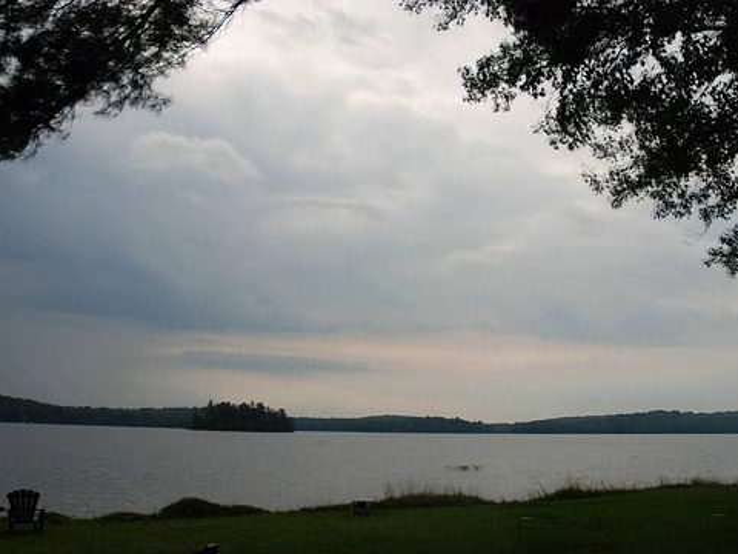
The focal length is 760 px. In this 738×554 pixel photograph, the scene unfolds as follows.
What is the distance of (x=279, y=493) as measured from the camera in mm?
38677

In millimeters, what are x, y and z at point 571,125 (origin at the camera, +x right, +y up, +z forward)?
(2649, 1984, 10013)

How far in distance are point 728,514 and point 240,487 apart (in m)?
33.1

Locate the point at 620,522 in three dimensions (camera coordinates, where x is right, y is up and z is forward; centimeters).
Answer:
(456, -445, 1386)

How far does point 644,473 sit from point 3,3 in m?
50.9

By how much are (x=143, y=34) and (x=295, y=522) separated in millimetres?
11048

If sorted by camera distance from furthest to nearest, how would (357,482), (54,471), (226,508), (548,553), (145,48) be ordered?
(54,471) > (357,482) > (226,508) > (548,553) > (145,48)

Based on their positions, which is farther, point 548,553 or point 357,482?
point 357,482

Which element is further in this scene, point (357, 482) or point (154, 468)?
point (154, 468)

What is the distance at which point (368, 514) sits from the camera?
17.7 metres

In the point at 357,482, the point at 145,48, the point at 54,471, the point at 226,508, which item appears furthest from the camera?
the point at 54,471

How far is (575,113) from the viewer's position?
9826mm

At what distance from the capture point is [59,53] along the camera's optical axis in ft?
27.0

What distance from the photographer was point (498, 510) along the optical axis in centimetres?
1788

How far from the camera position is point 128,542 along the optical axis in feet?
43.7

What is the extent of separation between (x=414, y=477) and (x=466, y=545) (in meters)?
41.8

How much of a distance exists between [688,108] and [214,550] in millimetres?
7831

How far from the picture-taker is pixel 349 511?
756 inches

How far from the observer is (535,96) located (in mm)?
9817

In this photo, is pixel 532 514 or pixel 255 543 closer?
pixel 255 543

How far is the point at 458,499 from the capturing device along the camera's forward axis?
21.6 meters

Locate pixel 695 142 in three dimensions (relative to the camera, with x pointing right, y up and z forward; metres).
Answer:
(3.98, 1.64, 9.31)

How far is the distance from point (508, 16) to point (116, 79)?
4.58m
